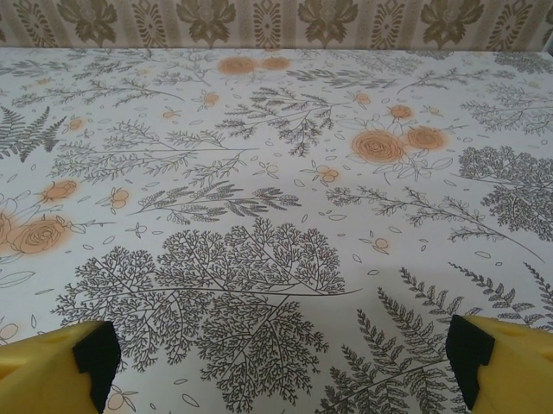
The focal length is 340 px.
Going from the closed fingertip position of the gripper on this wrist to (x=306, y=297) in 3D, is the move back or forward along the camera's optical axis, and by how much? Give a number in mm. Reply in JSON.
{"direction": "forward", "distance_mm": 87}

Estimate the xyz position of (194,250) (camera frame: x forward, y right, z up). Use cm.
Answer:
(20.1, -5.0, -2.6)

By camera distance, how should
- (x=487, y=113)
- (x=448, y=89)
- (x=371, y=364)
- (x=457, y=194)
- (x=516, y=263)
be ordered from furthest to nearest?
(x=448, y=89), (x=487, y=113), (x=457, y=194), (x=516, y=263), (x=371, y=364)

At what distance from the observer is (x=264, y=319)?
173mm

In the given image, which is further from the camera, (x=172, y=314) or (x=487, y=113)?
(x=487, y=113)

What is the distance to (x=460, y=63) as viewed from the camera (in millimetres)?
355

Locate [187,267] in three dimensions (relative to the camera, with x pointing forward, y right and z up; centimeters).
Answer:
(19.4, -5.3, -3.5)

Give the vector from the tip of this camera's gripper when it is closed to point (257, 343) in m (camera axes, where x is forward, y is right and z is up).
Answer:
(0.072, -0.012, -0.032)

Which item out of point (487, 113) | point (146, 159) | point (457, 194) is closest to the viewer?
point (457, 194)

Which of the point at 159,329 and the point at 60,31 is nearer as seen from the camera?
the point at 159,329

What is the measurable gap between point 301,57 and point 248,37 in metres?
0.090

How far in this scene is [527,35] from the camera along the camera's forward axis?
15.73 inches

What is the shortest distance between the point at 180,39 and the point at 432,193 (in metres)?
0.356

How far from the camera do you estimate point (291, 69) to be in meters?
0.347

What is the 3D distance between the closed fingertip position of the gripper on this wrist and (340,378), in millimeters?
80

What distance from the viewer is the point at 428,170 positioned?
0.806ft

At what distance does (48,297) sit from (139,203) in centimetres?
7.5

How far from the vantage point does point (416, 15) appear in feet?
1.272

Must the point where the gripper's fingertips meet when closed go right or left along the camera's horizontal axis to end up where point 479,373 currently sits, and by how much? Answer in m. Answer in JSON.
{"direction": "right", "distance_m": 0.047}

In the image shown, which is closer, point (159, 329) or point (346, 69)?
point (159, 329)

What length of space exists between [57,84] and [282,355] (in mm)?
340

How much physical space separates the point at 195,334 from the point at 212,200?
0.297 ft

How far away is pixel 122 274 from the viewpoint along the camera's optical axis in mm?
191

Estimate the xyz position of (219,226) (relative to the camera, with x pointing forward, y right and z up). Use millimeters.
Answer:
(213, -38, -12)

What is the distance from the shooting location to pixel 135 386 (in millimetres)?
153

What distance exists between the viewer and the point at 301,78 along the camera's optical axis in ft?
1.097

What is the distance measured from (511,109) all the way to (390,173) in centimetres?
15.0
